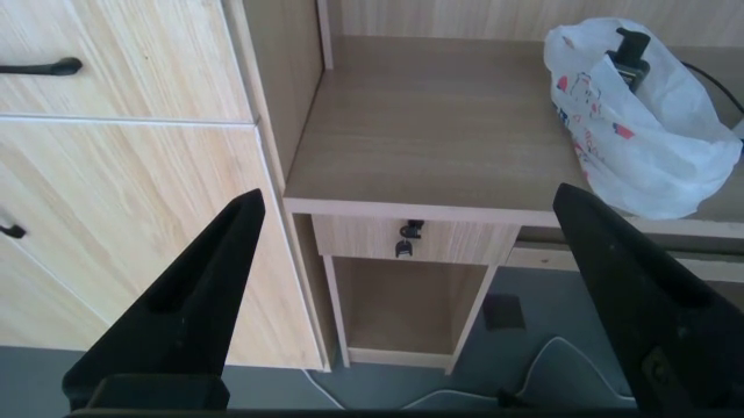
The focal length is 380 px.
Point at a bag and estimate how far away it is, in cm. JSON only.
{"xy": [645, 128], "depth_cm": 41.8}
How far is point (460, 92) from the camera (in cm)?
63.5
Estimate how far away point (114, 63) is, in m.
0.352
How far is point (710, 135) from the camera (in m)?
0.499
